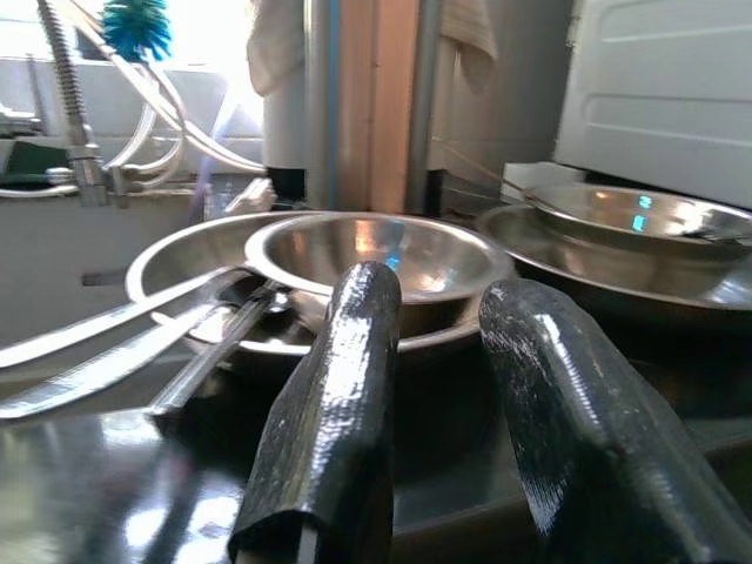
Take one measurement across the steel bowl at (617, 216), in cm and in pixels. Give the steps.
Real size ≈ 12.8 cm
Edges: (529, 203), (733, 235)
Size in the image = √((733 - 529)² + (235 - 203)²) = 206 px
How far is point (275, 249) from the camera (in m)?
0.236
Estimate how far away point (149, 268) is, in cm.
22.7
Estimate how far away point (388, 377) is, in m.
0.067
